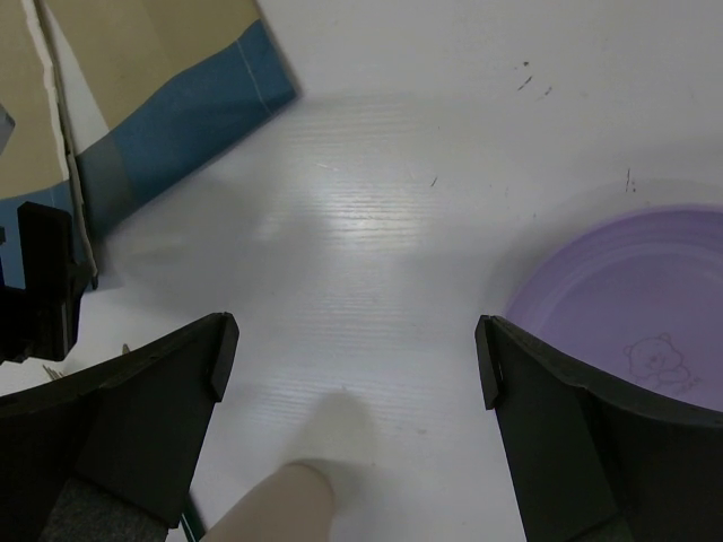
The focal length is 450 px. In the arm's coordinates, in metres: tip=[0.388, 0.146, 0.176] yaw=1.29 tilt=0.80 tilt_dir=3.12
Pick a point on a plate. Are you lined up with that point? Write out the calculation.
Plate: pixel (633, 305)
Spot straight below the gripper: (424, 273)
Offset right in the picture ≈ 0.128 m
Offset up in the picture ≈ -0.016 m
Picture right, in the arm's axes = (cos(yaw), sin(yaw)) = (cos(1.29), sin(1.29)) = (0.277, 0.961)
Picture up, in the arm's axes = (-sin(yaw), cos(yaw)) = (-0.961, 0.277)
Move = offset right * picture right + offset up * picture up = 0.128 * (0.277, 0.961) + (-0.016) * (-0.961, 0.277) = (0.051, 0.119) m
New position = tip + move = (0.388, 0.146) + (0.051, 0.119) = (0.439, 0.265) m
Distance to move = sqrt(0.051^2 + 0.119^2) = 0.129 m
Lined up (within 0.02 m)? 0.129 >= 0.02, so no
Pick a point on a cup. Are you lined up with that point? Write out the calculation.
Cup: pixel (277, 508)
Spot straight below the gripper: (424, 273)
Offset right in the picture ≈ -0.080 m
Offset up in the picture ≈ -0.143 m
Picture right, in the arm's axes = (cos(yaw), sin(yaw)) = (cos(1.29), sin(1.29)) = (0.277, 0.961)
Picture up, in the arm's axes = (-sin(yaw), cos(yaw)) = (-0.961, 0.277)
Move = offset right * picture right + offset up * picture up = -0.080 * (0.277, 0.961) + (-0.143) * (-0.961, 0.277) = (0.115, -0.116) m
New position = tip + move = (0.388, 0.146) + (0.115, -0.116) = (0.503, 0.030) m
Distance to move = sqrt(0.115^2 + (-0.116)^2) = 0.163 m
Lined up (within 0.02 m)? 0.163 >= 0.02, so no
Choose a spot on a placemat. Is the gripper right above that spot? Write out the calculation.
Placemat: pixel (147, 113)
Spot straight below the gripper: (424, 273)
Offset right in the picture ≈ -0.208 m
Offset up in the picture ≈ 0.116 m
Picture right, in the arm's axes = (cos(yaw), sin(yaw)) = (cos(1.29), sin(1.29)) = (0.277, 0.961)
Picture up, in the arm's axes = (-sin(yaw), cos(yaw)) = (-0.961, 0.277)
Move = offset right * picture right + offset up * picture up = -0.208 * (0.277, 0.961) + 0.116 * (-0.961, 0.277) = (-0.169, -0.168) m
New position = tip + move = (0.388, 0.146) + (-0.169, -0.168) = (0.219, -0.022) m
Distance to move = sqrt((-0.169)^2 + (-0.168)^2) = 0.238 m
Lined up (within 0.02 m)? 0.238 >= 0.02, so no
